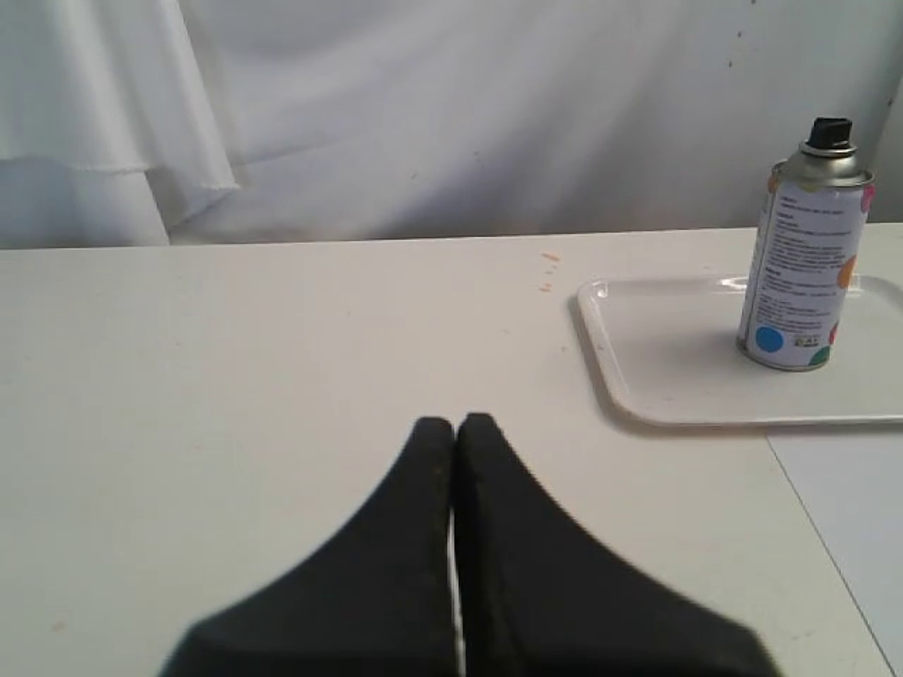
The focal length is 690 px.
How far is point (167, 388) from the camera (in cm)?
48.7
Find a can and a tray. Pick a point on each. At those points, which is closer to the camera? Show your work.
Can: pixel (820, 193), depth: about 41.6 cm
Tray: pixel (675, 370), depth: about 48.1 cm
Depths: 41.6 < 48.1
Closer: can
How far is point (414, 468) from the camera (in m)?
0.103
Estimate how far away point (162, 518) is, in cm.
38.0
